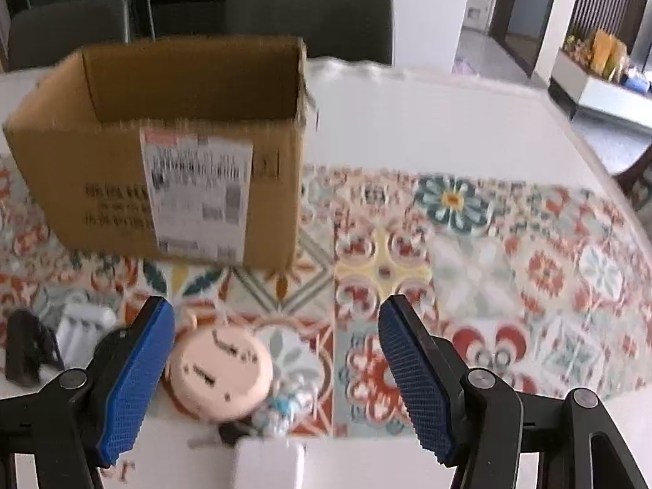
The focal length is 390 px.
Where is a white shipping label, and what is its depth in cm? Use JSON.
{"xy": [195, 176], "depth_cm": 25.6}
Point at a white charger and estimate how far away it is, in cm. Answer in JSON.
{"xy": [268, 473], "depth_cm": 19.3}
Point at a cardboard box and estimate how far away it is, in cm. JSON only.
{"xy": [164, 148], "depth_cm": 24.0}
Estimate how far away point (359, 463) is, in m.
0.219
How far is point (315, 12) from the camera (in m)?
0.748
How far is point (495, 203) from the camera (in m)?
0.398
